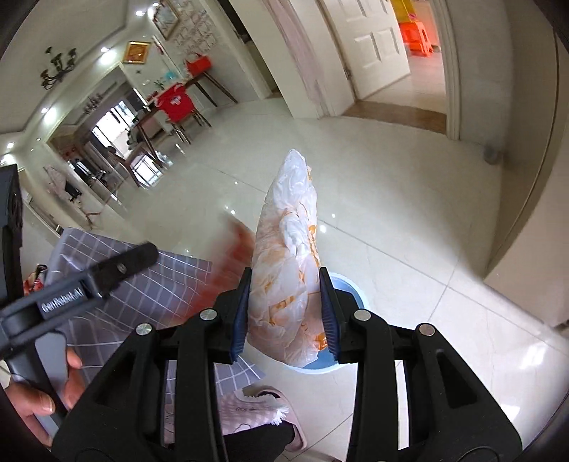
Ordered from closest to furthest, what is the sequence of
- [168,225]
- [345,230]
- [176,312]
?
[176,312] → [345,230] → [168,225]

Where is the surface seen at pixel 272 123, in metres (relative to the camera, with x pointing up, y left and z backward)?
(0.845, 0.113, -1.798)

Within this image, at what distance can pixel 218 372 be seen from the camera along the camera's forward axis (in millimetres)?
315

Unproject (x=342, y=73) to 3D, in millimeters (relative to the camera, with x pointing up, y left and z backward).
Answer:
(1033, -400, -1271)

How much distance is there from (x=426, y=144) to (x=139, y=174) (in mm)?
3612

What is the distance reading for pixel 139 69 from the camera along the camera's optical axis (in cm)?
275.3

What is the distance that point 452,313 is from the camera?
492 millimetres

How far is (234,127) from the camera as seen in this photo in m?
2.167

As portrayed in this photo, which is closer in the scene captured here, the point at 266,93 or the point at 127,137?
the point at 266,93

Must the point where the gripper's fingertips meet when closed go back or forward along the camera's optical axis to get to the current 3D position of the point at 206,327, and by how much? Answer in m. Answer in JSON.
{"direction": "back", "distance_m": 0.058}

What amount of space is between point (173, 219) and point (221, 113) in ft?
6.615

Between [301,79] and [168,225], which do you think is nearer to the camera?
[301,79]

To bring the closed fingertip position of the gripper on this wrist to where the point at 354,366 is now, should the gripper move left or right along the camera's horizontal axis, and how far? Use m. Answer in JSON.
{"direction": "right", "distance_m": 0.208}

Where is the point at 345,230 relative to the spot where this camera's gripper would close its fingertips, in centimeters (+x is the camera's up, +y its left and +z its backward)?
(-0.6, -23.8, -73.1)

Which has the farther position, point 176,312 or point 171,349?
point 176,312

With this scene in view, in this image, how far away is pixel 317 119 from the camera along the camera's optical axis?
1512mm

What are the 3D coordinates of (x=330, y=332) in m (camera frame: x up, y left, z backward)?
(-0.045, -0.018, -0.079)

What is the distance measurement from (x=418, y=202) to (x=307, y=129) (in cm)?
98.2

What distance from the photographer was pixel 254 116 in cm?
210.7

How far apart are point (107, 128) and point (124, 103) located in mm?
703

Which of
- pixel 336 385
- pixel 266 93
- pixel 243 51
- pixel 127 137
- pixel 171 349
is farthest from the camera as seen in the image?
pixel 127 137

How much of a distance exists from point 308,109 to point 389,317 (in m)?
1.448

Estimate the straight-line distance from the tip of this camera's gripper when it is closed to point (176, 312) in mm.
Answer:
386

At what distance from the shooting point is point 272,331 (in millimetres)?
96

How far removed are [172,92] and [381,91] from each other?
2278 millimetres

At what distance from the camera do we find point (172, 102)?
212.2cm

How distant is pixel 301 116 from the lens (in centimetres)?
160.6
